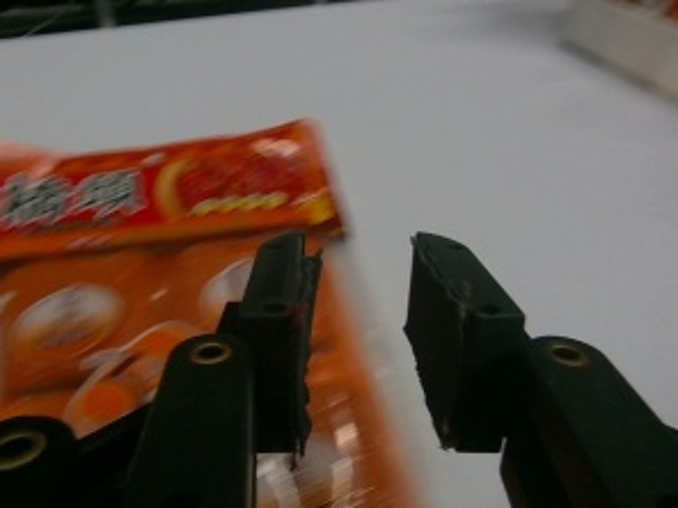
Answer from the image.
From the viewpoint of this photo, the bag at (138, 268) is 204 millimeters away.
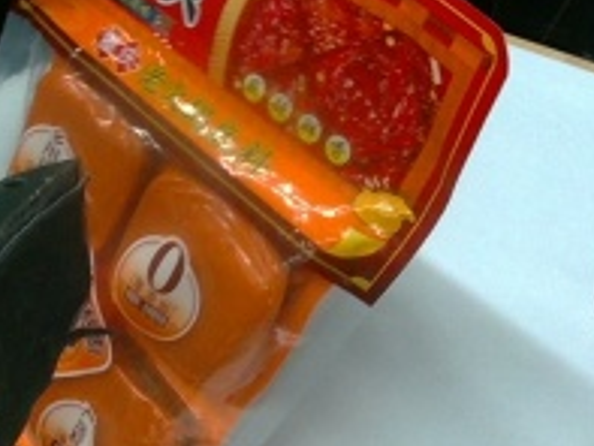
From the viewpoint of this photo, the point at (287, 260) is 199 millimeters away.
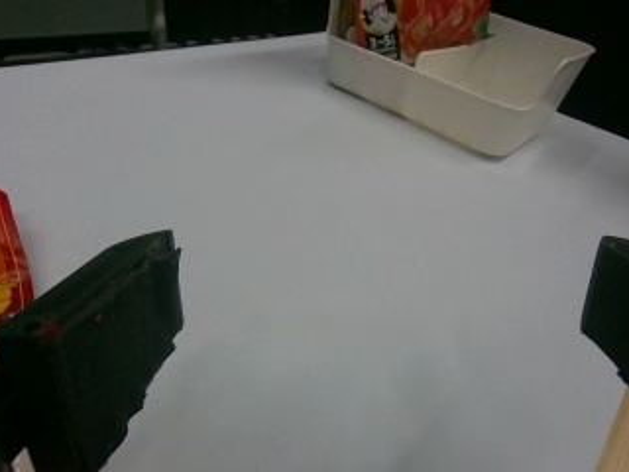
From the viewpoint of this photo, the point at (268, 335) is 202 millimeters away.
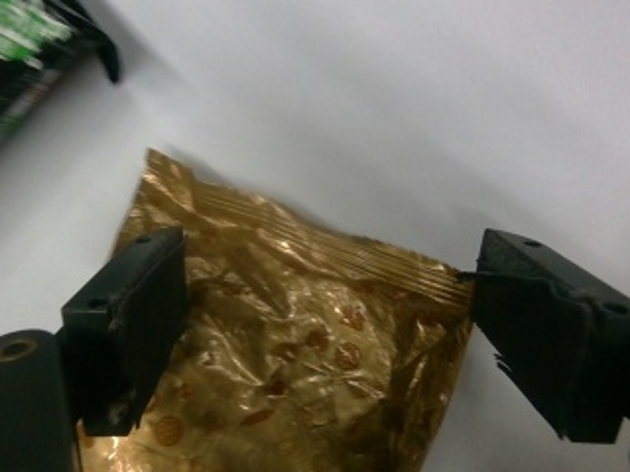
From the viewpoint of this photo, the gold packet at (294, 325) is 93 millimeters away.
